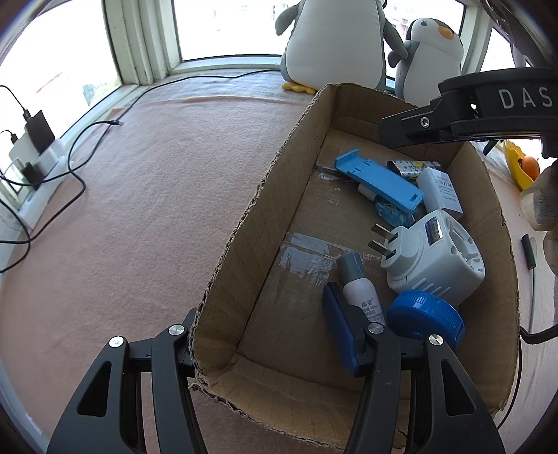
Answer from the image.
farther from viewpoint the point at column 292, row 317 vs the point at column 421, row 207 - The point at column 421, row 207
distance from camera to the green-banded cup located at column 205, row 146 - Not in this picture
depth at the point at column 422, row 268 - 9.4 cm
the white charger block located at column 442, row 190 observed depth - 14.3 cm
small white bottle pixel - column 359, row 290
